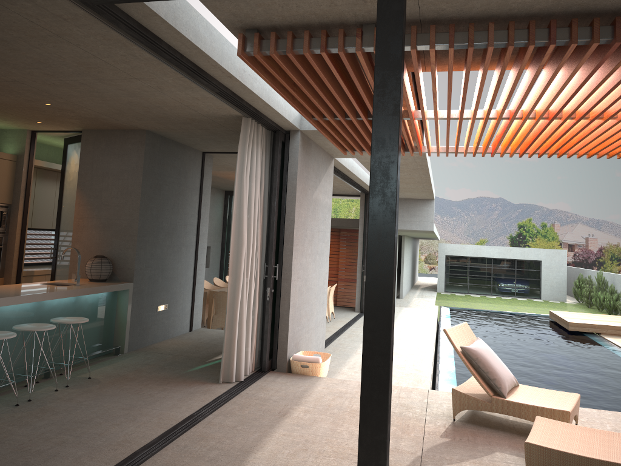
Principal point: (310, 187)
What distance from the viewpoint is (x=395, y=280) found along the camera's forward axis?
2.40 meters

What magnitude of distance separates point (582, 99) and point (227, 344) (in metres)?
4.21

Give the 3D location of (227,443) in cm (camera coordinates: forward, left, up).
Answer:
(417, 64, -199)

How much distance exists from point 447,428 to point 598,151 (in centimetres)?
352

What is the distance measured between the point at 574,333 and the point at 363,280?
5.29 metres

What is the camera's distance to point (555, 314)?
14.7 metres

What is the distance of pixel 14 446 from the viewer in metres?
3.84

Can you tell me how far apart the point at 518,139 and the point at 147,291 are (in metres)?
5.18

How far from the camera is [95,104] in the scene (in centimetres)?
595

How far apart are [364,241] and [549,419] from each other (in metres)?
10.4

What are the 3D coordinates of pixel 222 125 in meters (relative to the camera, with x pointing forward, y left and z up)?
(6.74, 1.11, 0.78)

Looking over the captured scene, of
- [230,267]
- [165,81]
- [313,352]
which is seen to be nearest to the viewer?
[165,81]

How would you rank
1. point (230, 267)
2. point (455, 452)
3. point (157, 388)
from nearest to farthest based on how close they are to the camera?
point (455, 452), point (157, 388), point (230, 267)

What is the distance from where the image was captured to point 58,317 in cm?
594

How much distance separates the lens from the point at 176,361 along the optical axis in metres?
6.65

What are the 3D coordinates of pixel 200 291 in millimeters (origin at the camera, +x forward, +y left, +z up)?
(9031, 1855, -1744)

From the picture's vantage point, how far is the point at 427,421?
495cm

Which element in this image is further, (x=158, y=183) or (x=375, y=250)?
(x=158, y=183)

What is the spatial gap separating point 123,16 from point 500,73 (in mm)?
2467

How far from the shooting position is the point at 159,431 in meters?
4.29

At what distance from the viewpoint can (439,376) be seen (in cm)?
795

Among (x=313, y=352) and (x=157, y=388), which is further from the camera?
(x=313, y=352)

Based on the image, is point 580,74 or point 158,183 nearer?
point 580,74
